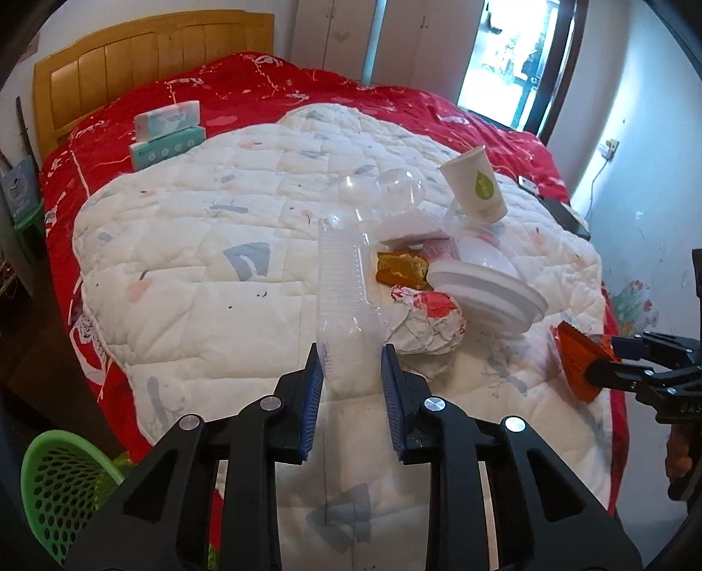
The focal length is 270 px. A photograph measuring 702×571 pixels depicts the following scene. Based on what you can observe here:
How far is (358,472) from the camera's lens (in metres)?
0.12

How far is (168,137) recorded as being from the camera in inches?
14.29

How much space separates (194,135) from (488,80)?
2.44 meters

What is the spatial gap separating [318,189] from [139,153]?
36.0 cm

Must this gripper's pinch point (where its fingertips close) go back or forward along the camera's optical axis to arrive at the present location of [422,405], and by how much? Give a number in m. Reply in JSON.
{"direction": "back", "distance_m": 0.054}

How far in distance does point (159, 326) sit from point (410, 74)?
2088 mm

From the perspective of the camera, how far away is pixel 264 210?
272 mm

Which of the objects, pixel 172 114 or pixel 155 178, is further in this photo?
pixel 172 114

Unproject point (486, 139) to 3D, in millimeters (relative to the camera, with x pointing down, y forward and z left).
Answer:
(-538, 819, -497)

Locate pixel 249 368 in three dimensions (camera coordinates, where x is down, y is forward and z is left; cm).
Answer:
(5.0, 14.6, 6.1)

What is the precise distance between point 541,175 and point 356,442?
854mm

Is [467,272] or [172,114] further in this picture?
[172,114]

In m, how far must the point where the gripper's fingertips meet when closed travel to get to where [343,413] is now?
0.04

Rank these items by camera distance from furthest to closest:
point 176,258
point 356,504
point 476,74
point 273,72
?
point 476,74 > point 273,72 > point 176,258 > point 356,504

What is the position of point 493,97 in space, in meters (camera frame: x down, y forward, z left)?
(-1.659, 1.752, -1.252)

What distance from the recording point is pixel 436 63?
4.355 ft

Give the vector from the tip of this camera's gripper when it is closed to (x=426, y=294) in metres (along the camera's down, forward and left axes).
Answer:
(-0.029, 0.009, -0.039)

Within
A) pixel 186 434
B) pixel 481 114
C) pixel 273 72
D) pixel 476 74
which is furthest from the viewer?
pixel 481 114

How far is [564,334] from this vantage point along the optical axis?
139 mm

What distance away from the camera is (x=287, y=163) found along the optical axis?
37.7cm

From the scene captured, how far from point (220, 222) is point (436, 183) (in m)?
0.33

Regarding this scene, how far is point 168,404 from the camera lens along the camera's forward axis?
0.13m

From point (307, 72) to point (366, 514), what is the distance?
175.8cm

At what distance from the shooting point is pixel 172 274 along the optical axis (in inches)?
7.09

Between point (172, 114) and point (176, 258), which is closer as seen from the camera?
point (176, 258)

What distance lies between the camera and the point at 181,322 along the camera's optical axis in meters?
0.16

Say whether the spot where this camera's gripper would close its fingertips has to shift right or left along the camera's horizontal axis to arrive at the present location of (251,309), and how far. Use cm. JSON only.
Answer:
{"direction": "left", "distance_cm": 6.8}
